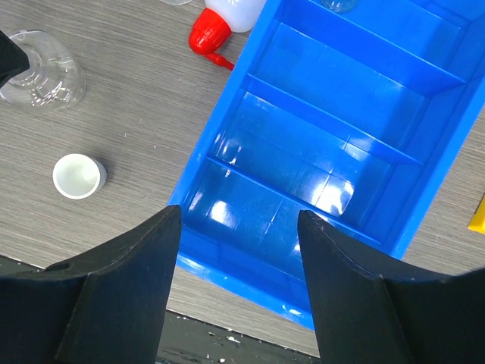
To reach the blue divided plastic bin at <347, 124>, the hand has to go right.
Measured left/right from the fingertips, the bottle at <223, 17> sits 18 millimetres left.
The distance from the camera to the blue divided plastic bin is 268 millimetres.
